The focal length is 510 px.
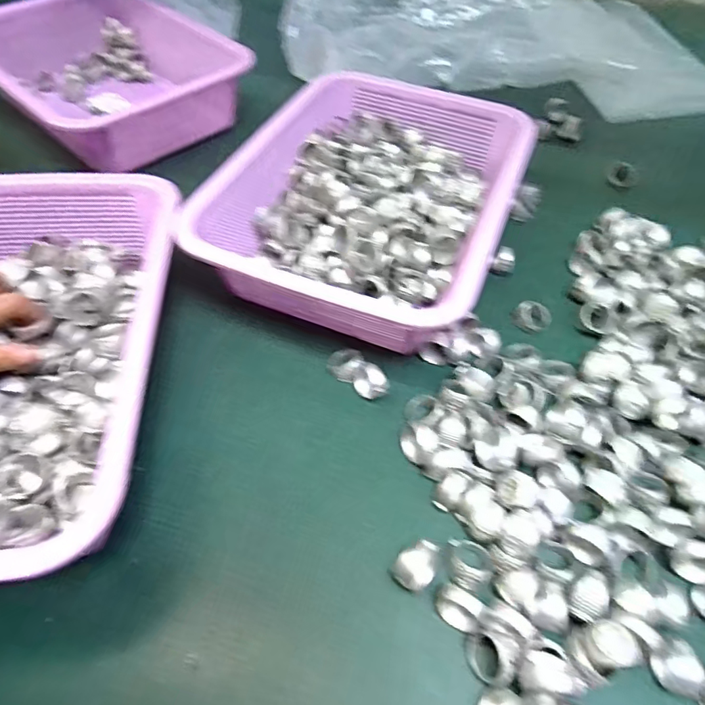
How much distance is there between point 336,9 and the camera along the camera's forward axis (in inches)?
29.32

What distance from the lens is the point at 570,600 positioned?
27.9 centimetres

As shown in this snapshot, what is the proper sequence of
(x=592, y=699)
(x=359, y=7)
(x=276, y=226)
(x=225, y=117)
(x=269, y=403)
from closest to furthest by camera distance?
(x=592, y=699)
(x=269, y=403)
(x=276, y=226)
(x=225, y=117)
(x=359, y=7)

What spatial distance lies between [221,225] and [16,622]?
28.9cm

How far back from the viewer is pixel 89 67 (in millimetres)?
629

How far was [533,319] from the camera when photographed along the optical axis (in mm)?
415

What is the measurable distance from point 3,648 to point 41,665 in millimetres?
24

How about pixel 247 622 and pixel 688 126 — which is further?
pixel 688 126

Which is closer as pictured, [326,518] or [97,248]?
[326,518]

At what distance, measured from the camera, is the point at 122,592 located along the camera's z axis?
29.2 cm

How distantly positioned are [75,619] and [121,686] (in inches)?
1.78

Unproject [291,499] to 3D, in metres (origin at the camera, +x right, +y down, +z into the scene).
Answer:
(-0.039, 0.095, 0.329)

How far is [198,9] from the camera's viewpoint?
75.6 cm

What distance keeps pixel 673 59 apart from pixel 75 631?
0.903 meters

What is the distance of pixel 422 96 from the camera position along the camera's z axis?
0.528 m

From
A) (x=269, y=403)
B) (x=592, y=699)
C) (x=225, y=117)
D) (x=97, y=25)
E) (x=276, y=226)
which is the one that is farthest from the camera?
(x=97, y=25)

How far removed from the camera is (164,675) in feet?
0.884

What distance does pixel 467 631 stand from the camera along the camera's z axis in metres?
0.280

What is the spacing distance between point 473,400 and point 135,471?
0.230 meters

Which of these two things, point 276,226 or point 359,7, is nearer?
point 276,226

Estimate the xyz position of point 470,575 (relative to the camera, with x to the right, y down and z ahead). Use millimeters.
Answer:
(67, 127, 292)

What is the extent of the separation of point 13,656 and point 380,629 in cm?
19.4

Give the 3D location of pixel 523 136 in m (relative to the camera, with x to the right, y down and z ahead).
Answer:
(0.155, -0.195, 0.457)
